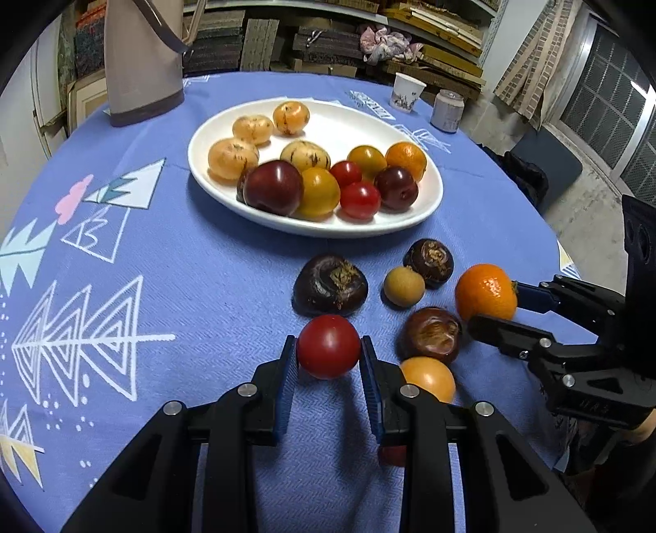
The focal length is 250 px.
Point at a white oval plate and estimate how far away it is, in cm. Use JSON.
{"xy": [410, 224], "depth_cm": 17.4}
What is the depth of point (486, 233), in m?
0.256
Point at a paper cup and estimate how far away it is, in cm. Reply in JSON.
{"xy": [407, 91], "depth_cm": 41.3}
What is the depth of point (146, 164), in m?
0.213
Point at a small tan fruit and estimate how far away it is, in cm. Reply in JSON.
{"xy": [404, 286], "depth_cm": 16.2}
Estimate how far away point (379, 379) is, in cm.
8.6
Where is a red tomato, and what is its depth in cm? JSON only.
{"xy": [328, 347], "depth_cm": 10.7}
